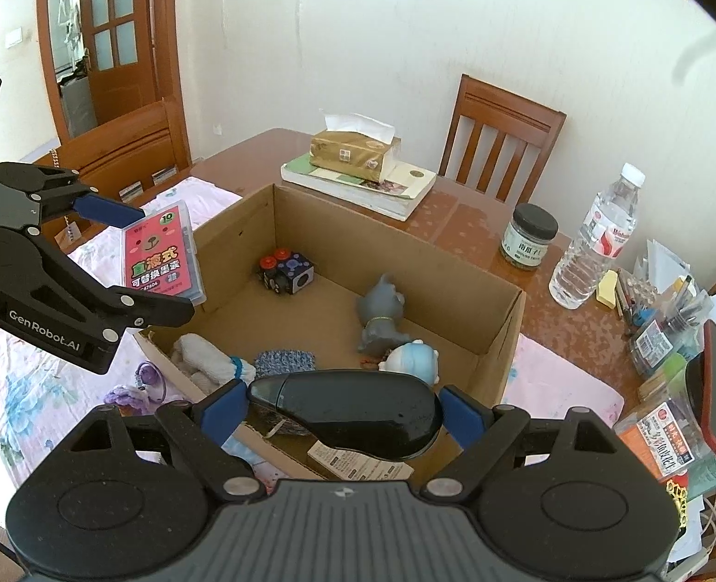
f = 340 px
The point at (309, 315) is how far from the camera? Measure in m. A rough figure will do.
0.37 metres
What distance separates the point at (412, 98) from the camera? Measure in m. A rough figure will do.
1.17 metres
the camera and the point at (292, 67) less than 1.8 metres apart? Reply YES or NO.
YES
